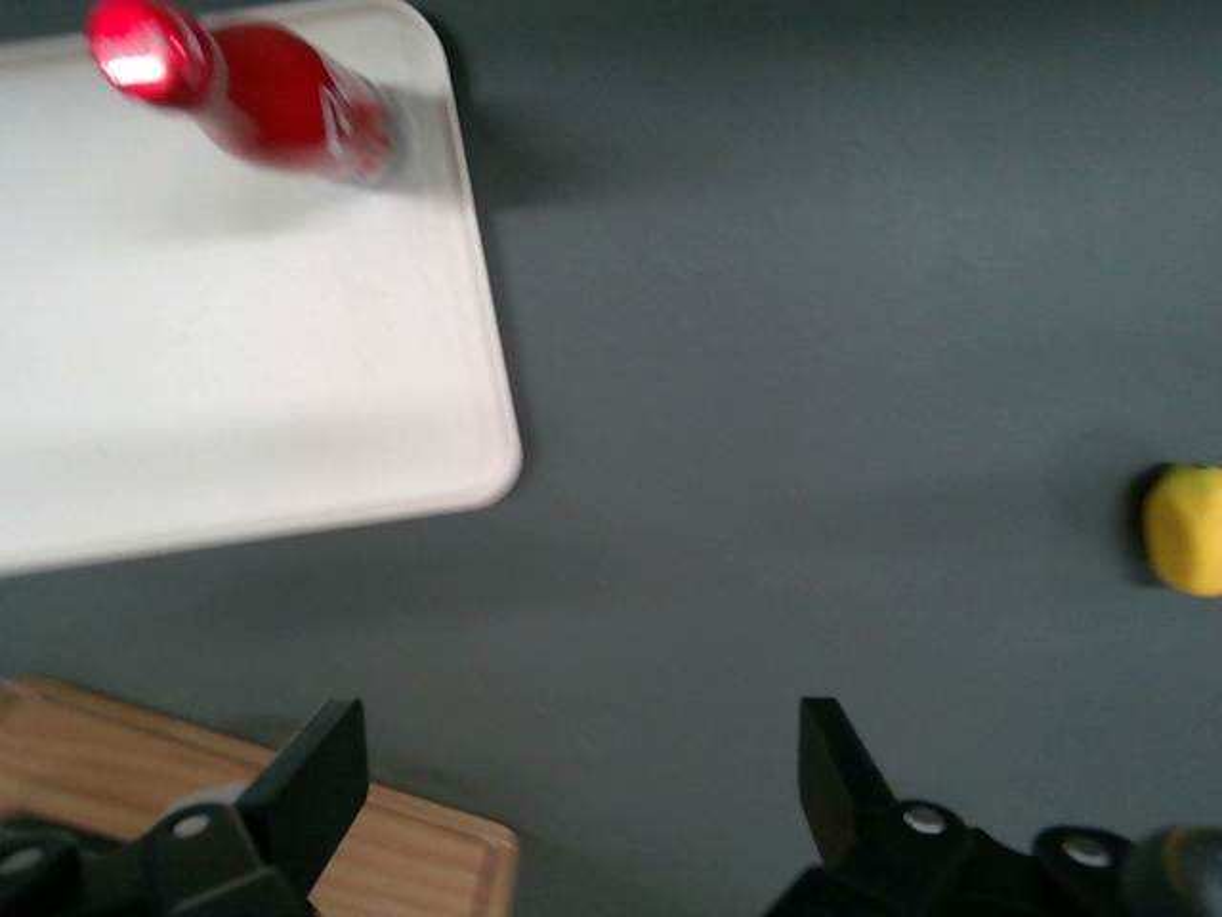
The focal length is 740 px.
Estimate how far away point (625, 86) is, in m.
0.373
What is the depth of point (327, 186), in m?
0.381
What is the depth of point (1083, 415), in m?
0.429
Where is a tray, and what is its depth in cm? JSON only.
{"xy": [249, 352], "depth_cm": 40.5}
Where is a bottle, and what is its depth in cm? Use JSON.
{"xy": [270, 96], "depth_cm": 24.6}
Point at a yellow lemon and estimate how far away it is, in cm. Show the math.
Location: (1180, 511)
Edge pixels: (1181, 467), (1181, 589)
Span in the image = 589 - 467 = 122 px
True span ≈ 7.1 cm
Distance from the camera = focal length × true span / span in the image = 740 × 7.1 / 122 = 43.1 cm
